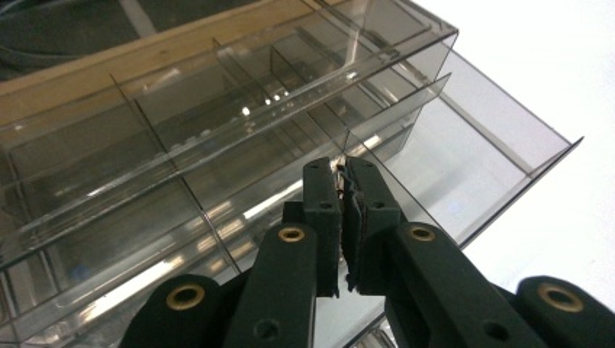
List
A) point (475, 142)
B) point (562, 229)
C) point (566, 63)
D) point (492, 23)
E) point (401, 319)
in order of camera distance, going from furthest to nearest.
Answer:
point (492, 23) → point (566, 63) → point (475, 142) → point (562, 229) → point (401, 319)

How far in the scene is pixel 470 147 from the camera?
10.09 inches

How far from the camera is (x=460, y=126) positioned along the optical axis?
0.27 meters

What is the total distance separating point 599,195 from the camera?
0.24 m

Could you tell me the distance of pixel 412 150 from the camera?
252 mm

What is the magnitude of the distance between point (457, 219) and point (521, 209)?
0.05 meters

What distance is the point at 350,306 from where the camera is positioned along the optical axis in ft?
0.61

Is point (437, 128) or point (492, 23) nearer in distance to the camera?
point (437, 128)

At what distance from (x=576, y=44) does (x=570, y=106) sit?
105 mm

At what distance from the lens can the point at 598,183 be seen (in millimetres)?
244

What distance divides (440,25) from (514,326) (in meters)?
0.16

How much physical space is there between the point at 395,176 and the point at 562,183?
0.13 m

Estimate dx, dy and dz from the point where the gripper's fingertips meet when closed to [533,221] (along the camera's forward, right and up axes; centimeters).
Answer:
(11.0, 15.2, -2.6)

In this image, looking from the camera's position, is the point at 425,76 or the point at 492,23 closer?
the point at 425,76

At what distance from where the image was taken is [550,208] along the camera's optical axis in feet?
0.76

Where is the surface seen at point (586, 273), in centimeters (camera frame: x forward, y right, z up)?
(20.5, 18.3, -6.5)

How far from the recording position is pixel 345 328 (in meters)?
0.18

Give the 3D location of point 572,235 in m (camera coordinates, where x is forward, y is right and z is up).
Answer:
(0.219, 0.186, -0.043)

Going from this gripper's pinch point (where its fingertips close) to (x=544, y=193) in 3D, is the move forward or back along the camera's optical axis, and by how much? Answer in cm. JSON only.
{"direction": "forward", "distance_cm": 12.3}

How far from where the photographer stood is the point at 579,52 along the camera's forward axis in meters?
0.33

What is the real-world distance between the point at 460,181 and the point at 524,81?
149 mm

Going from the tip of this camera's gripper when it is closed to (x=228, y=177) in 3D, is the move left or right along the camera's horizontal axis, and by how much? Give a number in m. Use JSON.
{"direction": "left", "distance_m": 0.068}

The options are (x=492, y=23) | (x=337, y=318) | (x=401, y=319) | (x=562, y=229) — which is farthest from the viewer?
(x=492, y=23)

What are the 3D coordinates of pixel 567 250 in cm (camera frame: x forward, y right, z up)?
(21.3, 17.8, -5.2)

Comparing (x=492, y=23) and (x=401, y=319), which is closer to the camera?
(x=401, y=319)

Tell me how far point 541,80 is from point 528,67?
0.77 inches

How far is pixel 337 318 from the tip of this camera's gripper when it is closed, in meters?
0.10
